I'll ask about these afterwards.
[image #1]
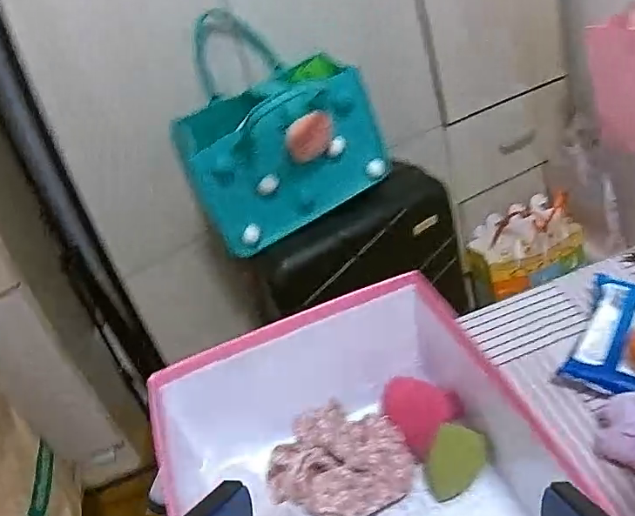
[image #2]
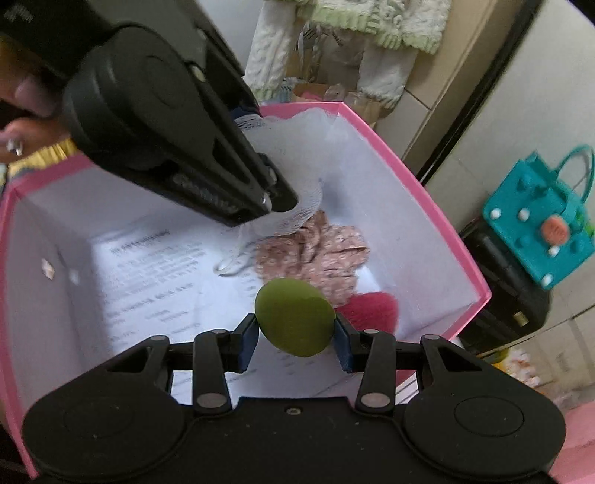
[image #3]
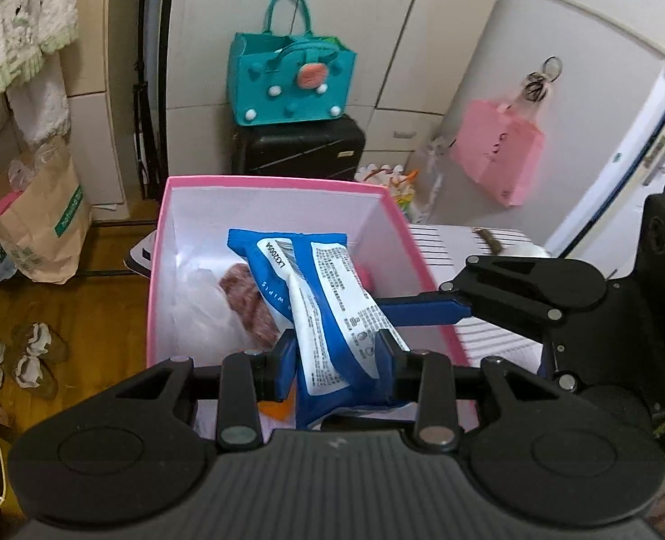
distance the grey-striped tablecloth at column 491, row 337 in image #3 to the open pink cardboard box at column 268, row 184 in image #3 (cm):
30.3
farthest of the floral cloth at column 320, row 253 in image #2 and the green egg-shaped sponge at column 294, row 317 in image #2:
floral cloth
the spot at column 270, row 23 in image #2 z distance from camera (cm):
51.4
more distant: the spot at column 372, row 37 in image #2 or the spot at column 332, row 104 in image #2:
spot at column 372, row 37 in image #2
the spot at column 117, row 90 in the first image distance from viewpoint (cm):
95.5
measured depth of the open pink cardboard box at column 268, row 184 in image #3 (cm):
27.5
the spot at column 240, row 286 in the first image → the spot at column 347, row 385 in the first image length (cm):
74.1
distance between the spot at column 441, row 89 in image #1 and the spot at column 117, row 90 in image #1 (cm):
60.2
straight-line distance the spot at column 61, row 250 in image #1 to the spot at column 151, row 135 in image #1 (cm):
40.0
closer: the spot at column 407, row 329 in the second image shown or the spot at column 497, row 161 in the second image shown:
spot at column 407, row 329 in the second image shown
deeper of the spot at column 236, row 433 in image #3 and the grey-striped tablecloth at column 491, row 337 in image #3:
grey-striped tablecloth at column 491, row 337 in image #3
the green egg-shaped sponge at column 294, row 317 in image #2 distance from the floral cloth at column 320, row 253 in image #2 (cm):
9.9
